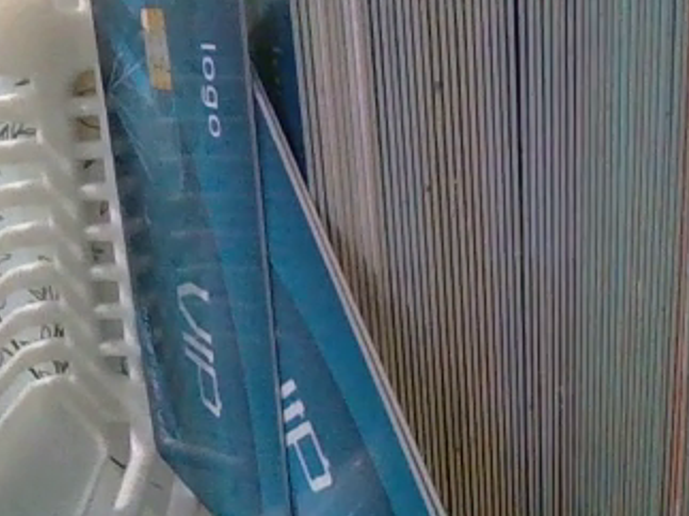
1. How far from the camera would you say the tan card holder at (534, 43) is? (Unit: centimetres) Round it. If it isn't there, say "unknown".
unknown
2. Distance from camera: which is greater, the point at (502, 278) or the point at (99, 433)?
My answer is the point at (99, 433).
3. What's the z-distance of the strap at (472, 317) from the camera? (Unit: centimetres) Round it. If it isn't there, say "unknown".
unknown
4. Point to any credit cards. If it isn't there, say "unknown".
(212, 303)
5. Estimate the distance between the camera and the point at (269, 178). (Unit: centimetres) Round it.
9 cm or so.
